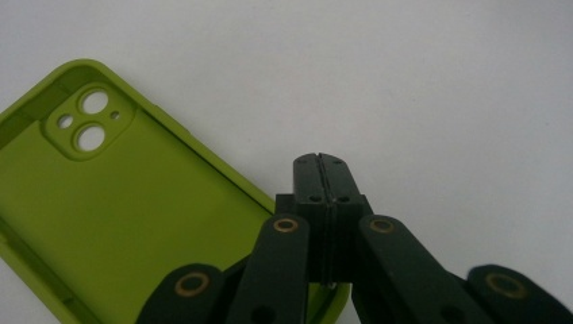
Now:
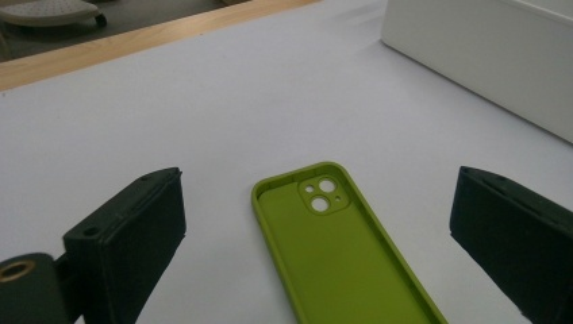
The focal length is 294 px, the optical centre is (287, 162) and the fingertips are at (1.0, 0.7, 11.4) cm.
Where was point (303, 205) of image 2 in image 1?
[59, 154]
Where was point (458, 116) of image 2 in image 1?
out of view
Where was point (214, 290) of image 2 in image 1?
out of view
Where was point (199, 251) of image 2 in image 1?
out of view
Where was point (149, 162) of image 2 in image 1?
out of view
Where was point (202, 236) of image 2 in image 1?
out of view
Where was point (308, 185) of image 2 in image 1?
[63, 116]
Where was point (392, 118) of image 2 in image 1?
out of view
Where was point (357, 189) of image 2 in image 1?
[132, 91]
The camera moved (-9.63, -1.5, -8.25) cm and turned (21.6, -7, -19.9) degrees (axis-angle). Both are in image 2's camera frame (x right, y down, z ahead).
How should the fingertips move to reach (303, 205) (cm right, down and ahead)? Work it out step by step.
Same point in image 1: (59, 154)
Lens distortion: small
With the camera's turn undone = (59, 154) rotated by (-21.6, 7, 19.9) degrees = (106, 194)
Disparity in x = 106 − 303 = -197 px
Pixels from centre = 106 − 287 = -181 px
Depth = (focal length × move right − pixels from centre × move ahead) ÷ disparity = (294 × (-9.63) − (-181) × (-8.25)) ÷ (-197) = (-2831.22 − 1493.25) ÷ (-197) = -4324.47 ÷ (-197) = 22.0 cm
Right of the camera = (x − centre x) × depth ÷ focal length = (303 − 287) × 22.0 ÷ 294 = 1.2 cm
Down from the camera = (y − centre y) × depth ÷ focal length = (205 − 162) × 22.0 ÷ 294 = 3.2 cm
Offset = (right, down, depth) − fingertips = (1.2, 3.2, 22.0) − (1.0, 0.7, 11.4) = (0.2, 2.5, 10.6) cm
Between the fingers? no
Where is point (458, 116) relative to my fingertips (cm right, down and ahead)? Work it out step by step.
Same point in image 1: out of view, so can't triangulate
Estimated depth ≈ 29.3 cm
Right of the camera ≈ 17.3 cm
Down from the camera ≈ -4.6 cm
Offset = (right, down, depth) − fingertips = (17.3, -4.6, 29.3) − (1.0, 0.7, 11.4) = (16.3, -5.3, 17.9) cm
Between the fingers? no
